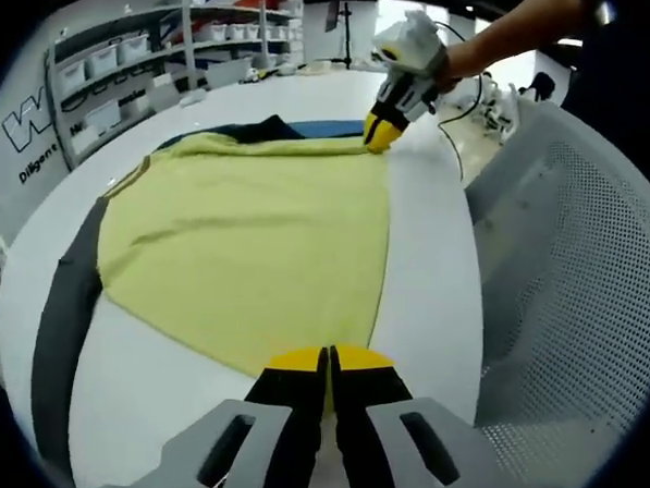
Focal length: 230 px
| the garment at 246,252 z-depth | 174 mm |
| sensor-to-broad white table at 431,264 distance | 166 mm |
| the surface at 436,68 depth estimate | 203 mm |
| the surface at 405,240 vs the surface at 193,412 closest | the surface at 193,412 |
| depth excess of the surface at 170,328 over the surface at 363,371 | 45 mm |
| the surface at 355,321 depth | 136 mm |
